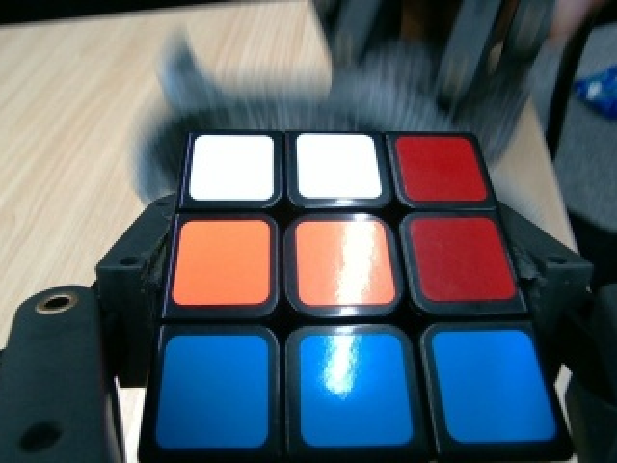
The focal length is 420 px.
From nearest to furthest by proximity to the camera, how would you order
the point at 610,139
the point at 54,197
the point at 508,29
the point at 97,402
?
the point at 97,402, the point at 508,29, the point at 54,197, the point at 610,139

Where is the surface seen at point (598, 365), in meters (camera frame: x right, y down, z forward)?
(0.044, 0.020, 0.064)

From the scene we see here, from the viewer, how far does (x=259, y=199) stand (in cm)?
8.3

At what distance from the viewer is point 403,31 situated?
0.495ft

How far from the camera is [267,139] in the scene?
0.301 ft

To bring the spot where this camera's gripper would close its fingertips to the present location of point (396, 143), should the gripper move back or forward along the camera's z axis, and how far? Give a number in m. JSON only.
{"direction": "back", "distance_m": 0.020}

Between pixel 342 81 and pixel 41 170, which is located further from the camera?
pixel 41 170

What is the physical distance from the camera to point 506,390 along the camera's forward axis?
6.4 centimetres

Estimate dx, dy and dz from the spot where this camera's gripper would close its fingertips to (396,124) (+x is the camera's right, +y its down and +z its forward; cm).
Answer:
(2.1, -3.4, 1.6)

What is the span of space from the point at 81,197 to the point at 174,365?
0.887ft

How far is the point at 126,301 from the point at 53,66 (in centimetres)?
45.2

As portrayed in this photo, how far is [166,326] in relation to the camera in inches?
2.69

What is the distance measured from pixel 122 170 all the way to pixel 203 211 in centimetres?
25.4

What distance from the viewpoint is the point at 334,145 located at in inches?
3.61

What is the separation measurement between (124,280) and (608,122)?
55.30 inches

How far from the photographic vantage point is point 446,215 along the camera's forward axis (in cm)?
8.2

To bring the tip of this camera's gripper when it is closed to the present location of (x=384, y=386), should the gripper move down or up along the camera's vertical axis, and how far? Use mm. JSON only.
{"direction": "down", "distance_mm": 22}

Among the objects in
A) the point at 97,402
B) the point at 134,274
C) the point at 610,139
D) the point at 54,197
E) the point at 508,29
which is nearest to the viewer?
the point at 97,402

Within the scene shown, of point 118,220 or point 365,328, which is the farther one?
point 118,220

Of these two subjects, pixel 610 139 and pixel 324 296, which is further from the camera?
pixel 610 139

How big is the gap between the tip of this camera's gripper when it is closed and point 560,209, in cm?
18.1

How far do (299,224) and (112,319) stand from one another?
0.123 ft

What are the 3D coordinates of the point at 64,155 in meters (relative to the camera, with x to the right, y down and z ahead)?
(-0.194, -0.061, 0.324)

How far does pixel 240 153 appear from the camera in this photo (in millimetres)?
90

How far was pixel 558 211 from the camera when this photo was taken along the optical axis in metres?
0.234

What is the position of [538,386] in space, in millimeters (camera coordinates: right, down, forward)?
(35, 24, 65)

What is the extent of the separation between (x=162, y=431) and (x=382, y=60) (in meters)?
0.125
